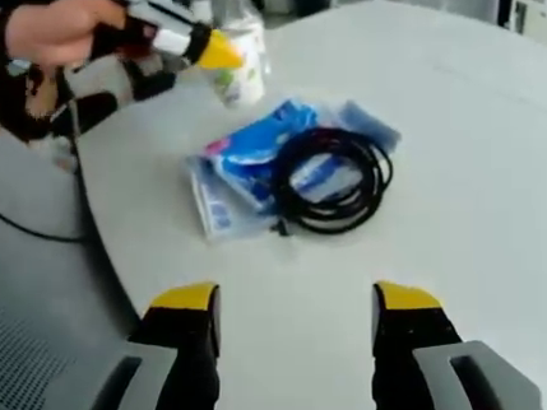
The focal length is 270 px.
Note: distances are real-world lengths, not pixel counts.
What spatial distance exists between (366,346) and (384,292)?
9.0cm

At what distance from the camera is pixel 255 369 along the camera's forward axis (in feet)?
0.532

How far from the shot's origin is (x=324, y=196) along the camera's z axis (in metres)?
0.231

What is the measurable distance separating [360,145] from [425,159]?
75 millimetres

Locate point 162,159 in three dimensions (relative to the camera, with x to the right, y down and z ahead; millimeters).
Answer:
(-144, -55, 326)

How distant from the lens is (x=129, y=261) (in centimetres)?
23.5

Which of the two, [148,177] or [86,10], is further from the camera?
[148,177]

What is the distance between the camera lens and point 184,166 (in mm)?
309

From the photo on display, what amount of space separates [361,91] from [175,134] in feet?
0.906

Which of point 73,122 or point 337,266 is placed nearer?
point 337,266

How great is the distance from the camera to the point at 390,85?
34.7cm

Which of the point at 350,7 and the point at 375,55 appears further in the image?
the point at 350,7

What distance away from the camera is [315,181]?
0.247 meters

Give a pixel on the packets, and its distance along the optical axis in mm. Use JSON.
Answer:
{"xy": [247, 162], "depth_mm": 242}

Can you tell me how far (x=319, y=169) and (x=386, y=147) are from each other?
0.071 m

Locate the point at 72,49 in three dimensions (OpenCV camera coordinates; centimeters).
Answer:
(-18.9, -13.1, 16.4)

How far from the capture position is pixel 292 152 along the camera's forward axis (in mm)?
251

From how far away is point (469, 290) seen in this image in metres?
0.159
